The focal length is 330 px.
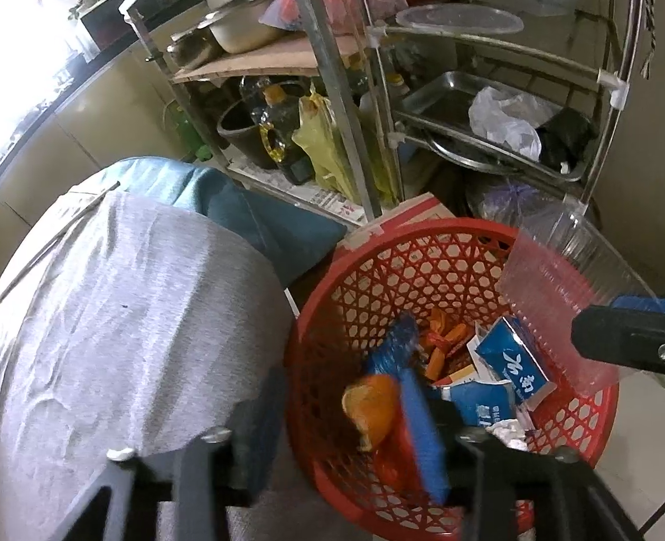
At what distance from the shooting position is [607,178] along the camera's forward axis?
57.6 centimetres

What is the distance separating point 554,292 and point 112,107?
161.8 cm

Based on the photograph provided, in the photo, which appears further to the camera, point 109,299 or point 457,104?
point 457,104

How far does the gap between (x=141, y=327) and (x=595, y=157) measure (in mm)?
497

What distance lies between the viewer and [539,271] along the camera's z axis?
10.8 cm

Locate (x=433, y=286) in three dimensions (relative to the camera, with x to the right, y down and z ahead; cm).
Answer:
(9.6, 1.5, 29.8)

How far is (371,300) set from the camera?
0.284m

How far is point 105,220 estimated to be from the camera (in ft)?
1.028

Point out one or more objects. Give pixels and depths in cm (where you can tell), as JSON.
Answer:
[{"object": "red mesh basket", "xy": [452, 255]}, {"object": "grey cloth-covered table", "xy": [110, 308], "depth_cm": 23.8}, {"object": "teal cloth", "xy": [248, 208], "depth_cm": 29.9}, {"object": "clear plastic clamshell tray", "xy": [553, 298]}, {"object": "metal rack", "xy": [449, 101], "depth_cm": 49.8}]

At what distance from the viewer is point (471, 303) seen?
0.991 feet

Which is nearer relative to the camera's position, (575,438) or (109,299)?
(575,438)

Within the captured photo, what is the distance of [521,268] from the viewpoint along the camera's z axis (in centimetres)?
11.7

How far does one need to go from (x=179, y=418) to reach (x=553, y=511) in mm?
187

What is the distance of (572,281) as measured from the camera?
9.7cm

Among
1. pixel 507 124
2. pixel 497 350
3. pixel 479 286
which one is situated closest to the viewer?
pixel 497 350

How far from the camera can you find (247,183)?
1.033m

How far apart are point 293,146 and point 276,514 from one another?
30.26 inches

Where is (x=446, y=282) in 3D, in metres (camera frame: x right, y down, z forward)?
(0.107, 0.011, 0.293)
